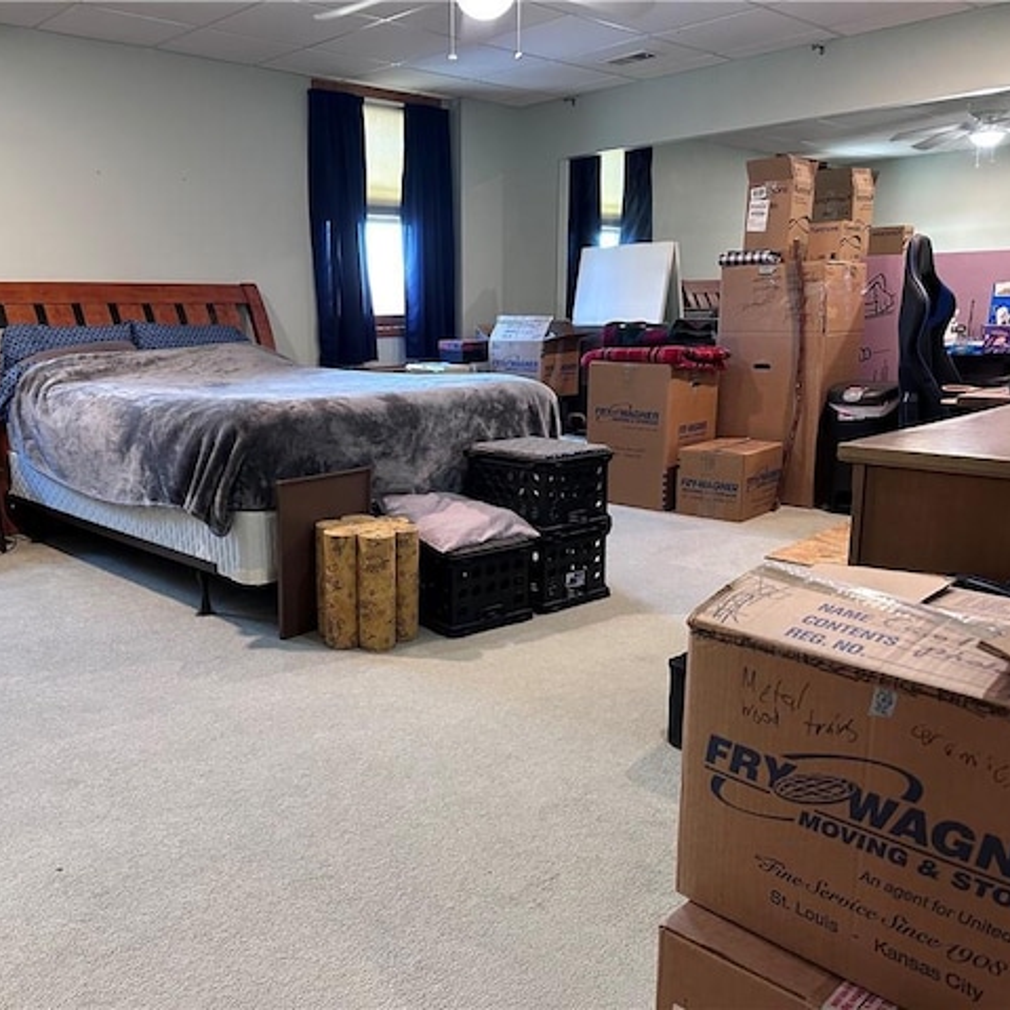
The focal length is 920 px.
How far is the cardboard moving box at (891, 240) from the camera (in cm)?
553.1
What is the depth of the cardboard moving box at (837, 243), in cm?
500.0
